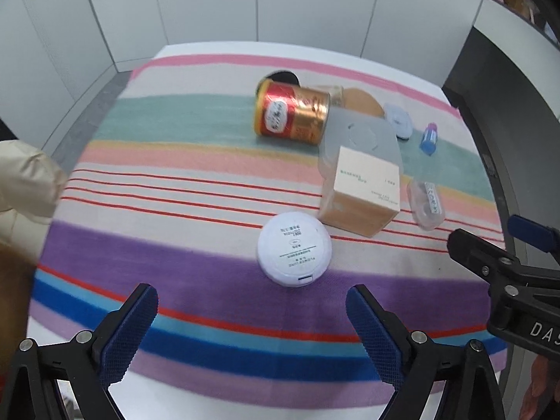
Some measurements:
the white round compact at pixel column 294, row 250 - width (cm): 5.5
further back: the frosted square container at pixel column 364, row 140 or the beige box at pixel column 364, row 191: frosted square container
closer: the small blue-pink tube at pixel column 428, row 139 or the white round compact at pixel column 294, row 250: white round compact
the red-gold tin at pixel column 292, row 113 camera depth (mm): 184
